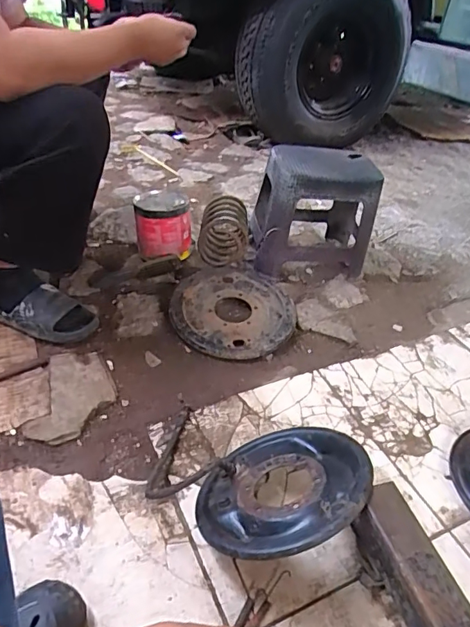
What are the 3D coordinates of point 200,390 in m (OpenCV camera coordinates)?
(-0.073, 0.159, 0.995)

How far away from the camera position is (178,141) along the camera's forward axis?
204.8cm

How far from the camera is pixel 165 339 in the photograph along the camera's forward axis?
1.11m

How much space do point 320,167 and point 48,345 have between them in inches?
30.57

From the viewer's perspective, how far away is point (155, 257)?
4.263 ft

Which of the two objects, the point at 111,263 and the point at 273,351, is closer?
the point at 273,351

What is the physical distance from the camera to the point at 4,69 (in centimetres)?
79.1

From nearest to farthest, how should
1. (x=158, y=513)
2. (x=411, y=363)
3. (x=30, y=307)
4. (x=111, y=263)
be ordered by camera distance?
(x=158, y=513)
(x=30, y=307)
(x=411, y=363)
(x=111, y=263)

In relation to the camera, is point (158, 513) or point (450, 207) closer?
point (158, 513)

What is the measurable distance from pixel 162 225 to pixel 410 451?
2.608ft

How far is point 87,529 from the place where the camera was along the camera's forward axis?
74.8 centimetres

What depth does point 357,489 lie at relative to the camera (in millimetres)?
667

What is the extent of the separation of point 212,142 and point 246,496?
1.69 m

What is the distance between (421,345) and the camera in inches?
46.06

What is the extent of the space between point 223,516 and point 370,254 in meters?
1.05

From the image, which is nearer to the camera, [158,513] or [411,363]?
[158,513]

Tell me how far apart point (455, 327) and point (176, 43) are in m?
0.93

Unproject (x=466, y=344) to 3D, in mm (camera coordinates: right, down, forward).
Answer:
(574, 76, 1191)

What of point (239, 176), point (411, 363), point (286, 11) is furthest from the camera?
point (239, 176)

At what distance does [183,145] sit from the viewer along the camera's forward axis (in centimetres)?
205.2

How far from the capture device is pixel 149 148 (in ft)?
6.74

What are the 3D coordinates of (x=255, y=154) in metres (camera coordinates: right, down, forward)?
(0.087, -0.681, 2.058)

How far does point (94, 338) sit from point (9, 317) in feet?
0.59
